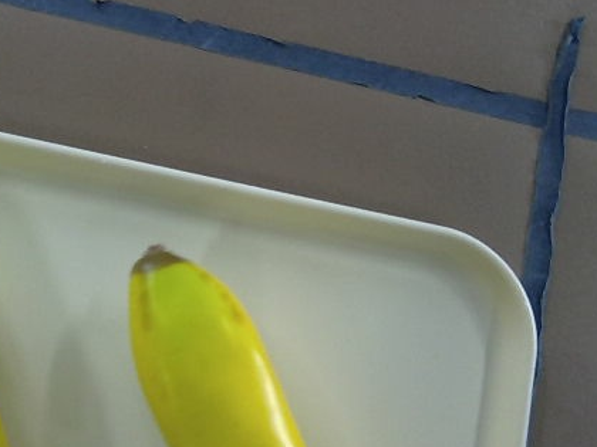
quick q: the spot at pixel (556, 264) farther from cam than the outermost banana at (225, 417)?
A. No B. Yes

B

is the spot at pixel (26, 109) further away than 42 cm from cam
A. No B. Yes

A

